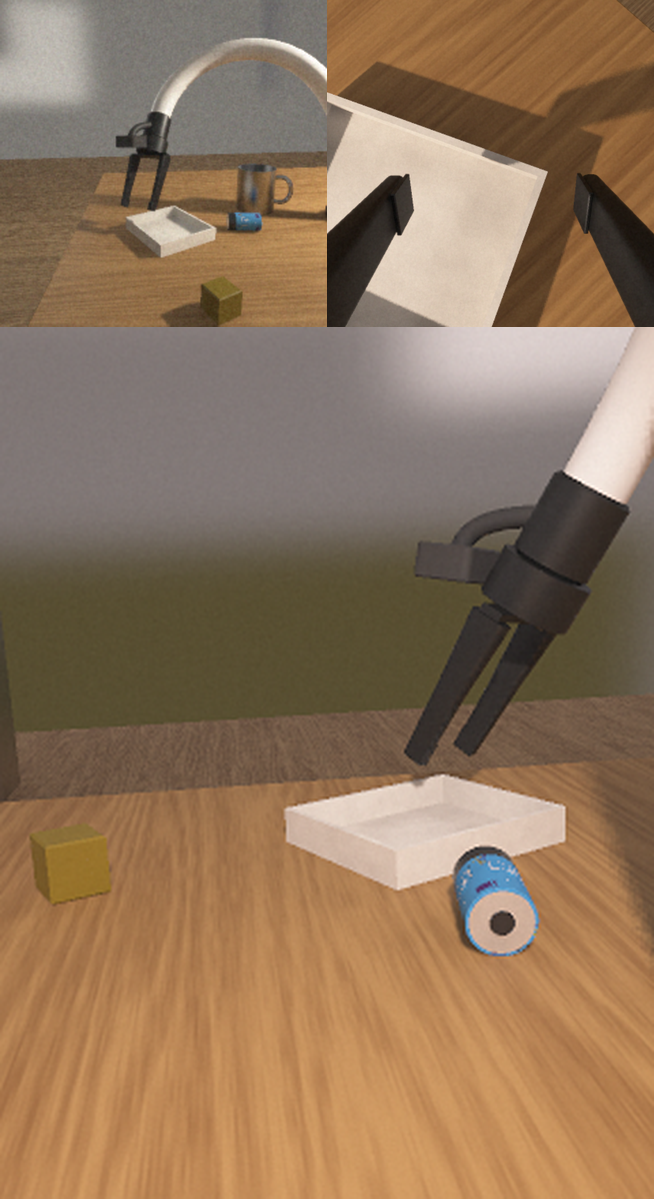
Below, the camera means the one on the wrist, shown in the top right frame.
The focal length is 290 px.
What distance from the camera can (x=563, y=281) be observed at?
145 mm

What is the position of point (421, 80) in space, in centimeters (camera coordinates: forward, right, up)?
(17.2, -4.0, 4.8)

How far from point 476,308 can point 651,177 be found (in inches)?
4.39

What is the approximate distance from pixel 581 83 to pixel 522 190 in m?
0.067

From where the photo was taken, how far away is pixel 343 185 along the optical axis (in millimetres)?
166

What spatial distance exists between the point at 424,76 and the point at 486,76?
0.036 m

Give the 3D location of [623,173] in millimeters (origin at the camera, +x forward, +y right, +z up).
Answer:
(148, 70, -5)

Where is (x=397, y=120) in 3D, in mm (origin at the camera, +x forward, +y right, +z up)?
(146, -46, 21)

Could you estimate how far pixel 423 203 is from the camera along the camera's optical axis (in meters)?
0.158

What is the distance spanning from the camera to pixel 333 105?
174 millimetres

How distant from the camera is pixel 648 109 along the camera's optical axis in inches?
5.95

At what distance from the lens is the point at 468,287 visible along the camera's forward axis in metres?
0.149

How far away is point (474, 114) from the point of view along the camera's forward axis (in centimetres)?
16.4

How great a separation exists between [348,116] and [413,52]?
0.053 m

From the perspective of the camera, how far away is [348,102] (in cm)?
15.1

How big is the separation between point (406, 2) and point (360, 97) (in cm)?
6.5

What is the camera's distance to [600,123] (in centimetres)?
15.4
